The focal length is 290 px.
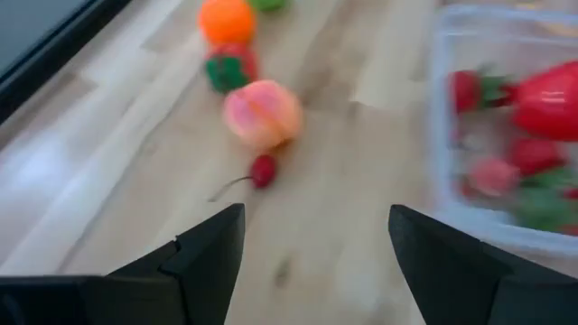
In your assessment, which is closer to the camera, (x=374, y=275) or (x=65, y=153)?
(x=374, y=275)

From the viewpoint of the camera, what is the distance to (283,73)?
10.72 inches

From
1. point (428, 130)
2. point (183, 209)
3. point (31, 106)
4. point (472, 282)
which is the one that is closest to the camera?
point (472, 282)

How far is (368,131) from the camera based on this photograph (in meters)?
0.241

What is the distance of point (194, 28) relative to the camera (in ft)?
0.998

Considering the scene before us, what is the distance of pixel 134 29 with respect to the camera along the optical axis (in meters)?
0.306

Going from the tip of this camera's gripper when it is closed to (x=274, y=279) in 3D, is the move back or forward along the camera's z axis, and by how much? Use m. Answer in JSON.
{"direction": "forward", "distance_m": 0.082}

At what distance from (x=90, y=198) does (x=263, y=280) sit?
147mm

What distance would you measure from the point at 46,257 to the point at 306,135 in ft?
0.681

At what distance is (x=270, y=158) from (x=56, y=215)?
0.542 feet

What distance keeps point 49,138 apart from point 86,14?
0.455 feet

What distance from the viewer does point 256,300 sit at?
186 millimetres

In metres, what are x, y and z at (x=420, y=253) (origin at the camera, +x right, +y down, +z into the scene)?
(0.038, 0.026, 0.085)

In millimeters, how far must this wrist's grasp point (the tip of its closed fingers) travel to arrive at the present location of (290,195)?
109

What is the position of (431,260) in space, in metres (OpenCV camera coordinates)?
(0.038, 0.026, 0.080)

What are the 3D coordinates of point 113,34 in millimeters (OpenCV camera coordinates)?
(-187, -137, 303)

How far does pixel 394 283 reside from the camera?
0.618 ft

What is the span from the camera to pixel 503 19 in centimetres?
20.4

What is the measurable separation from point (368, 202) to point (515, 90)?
5.63 inches

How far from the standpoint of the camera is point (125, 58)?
28.8 cm

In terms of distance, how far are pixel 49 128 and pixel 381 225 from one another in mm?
288

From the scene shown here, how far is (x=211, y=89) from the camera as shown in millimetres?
266

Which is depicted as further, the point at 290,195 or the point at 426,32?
the point at 426,32

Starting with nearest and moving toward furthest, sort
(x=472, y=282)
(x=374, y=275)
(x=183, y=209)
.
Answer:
1. (x=472, y=282)
2. (x=374, y=275)
3. (x=183, y=209)

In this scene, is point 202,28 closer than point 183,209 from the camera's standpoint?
No

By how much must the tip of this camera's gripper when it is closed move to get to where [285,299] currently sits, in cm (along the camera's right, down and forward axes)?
(-1.4, 6.7, 7.7)

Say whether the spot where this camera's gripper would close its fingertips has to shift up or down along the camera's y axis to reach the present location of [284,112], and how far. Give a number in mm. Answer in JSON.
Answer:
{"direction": "up", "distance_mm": 56}
